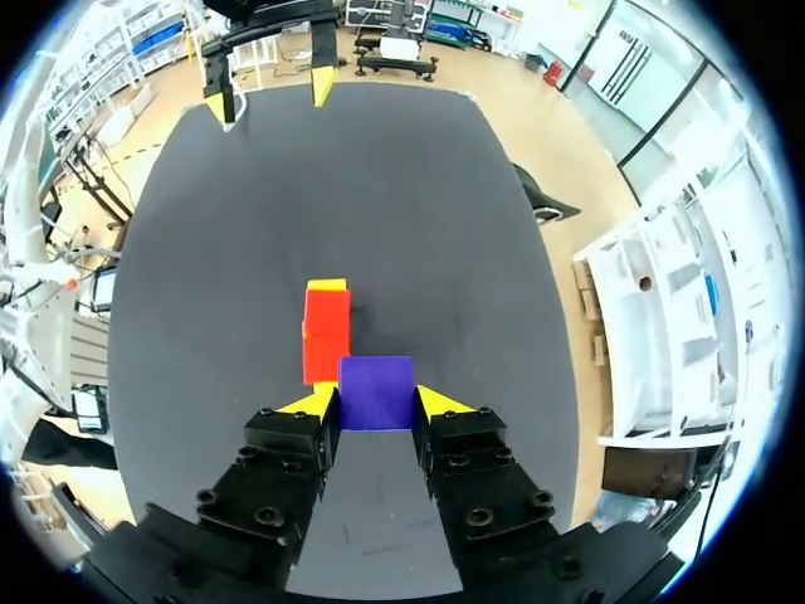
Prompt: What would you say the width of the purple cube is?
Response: I'd say 3.5 cm.

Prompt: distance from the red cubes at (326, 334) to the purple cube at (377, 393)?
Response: About 5.7 cm, straight-line.

